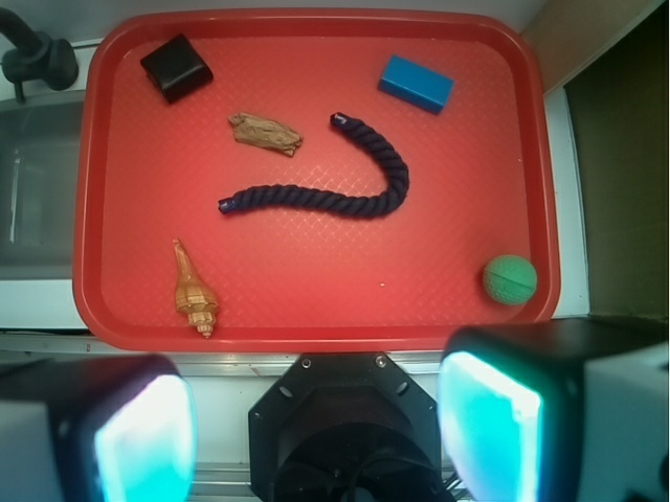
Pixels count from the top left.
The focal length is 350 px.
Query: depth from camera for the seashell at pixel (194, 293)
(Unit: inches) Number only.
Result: 11
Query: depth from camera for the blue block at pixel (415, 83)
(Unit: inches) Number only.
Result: 12
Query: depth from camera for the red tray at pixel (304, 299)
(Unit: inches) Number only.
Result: 12
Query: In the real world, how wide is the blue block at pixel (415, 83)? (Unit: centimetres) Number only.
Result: 4
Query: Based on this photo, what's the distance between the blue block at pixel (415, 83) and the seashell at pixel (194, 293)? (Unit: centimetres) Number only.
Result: 26
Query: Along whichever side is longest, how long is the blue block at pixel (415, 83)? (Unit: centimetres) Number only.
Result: 6
